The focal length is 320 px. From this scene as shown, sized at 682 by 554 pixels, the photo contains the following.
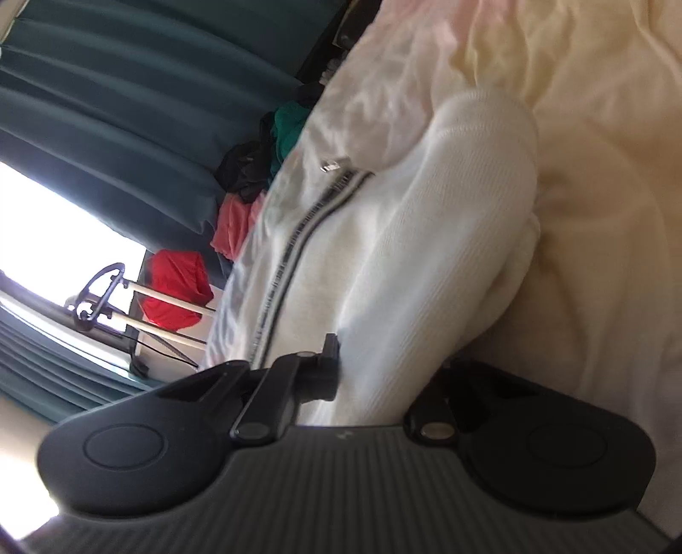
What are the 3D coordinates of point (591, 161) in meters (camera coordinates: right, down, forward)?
(0.104, -0.044, 0.100)

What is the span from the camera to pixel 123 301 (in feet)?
4.63

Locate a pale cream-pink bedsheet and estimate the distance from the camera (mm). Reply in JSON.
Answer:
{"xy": [597, 213], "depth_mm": 91}

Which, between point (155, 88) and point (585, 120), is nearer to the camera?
point (585, 120)

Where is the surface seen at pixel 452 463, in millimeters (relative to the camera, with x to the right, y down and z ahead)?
(19, 36, 47)

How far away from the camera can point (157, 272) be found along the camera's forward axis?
1.04 metres

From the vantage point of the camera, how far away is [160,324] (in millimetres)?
1088

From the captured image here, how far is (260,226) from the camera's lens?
42.6 centimetres

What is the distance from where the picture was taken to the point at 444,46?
216 mm

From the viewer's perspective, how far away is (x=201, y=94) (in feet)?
3.84

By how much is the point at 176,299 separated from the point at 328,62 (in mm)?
1197

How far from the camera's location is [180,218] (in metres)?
1.24

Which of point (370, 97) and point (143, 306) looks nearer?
point (370, 97)

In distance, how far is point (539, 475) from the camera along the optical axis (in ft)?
0.13

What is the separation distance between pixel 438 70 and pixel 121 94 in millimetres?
1487

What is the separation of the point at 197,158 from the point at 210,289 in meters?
0.59

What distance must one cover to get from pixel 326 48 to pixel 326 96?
1.09 m

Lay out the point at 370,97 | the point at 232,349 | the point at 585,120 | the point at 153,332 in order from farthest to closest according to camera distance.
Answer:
the point at 153,332
the point at 232,349
the point at 370,97
the point at 585,120
